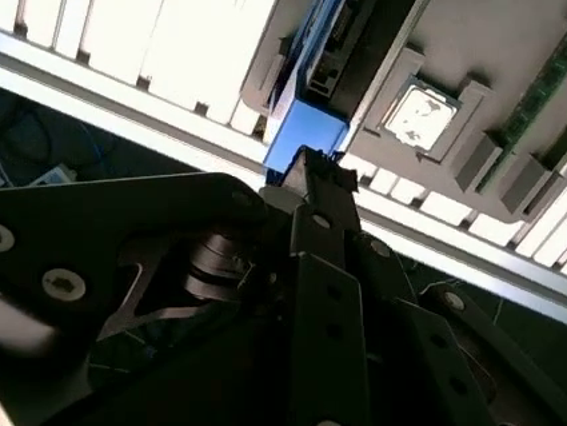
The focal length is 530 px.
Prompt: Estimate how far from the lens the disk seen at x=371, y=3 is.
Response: 16 cm

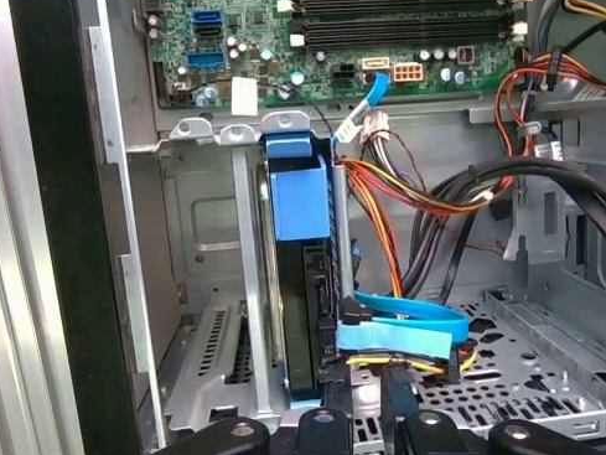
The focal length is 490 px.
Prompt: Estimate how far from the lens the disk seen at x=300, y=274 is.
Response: 20 cm

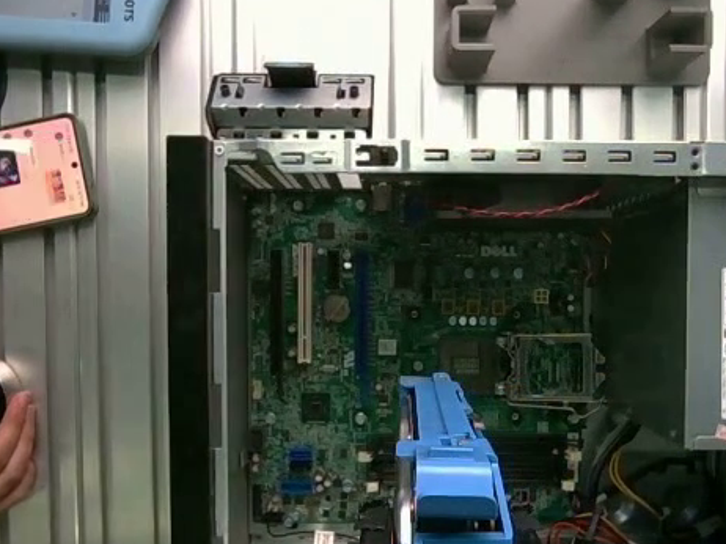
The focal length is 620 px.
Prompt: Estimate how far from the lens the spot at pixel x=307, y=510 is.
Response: 45 cm

